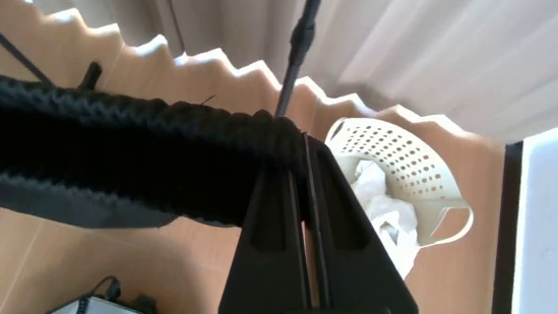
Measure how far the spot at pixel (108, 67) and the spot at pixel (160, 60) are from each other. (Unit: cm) 20.7 centimeters.
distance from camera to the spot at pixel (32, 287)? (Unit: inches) 42.5 inches.
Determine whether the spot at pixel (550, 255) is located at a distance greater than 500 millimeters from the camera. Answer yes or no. Yes.
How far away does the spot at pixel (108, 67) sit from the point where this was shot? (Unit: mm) 1320 millimeters.
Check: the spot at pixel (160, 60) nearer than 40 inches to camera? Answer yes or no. No.
